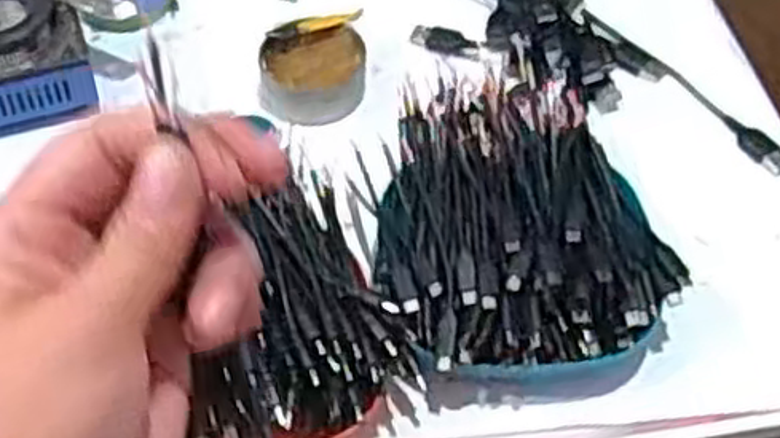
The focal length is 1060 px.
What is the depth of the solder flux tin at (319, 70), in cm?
64.4
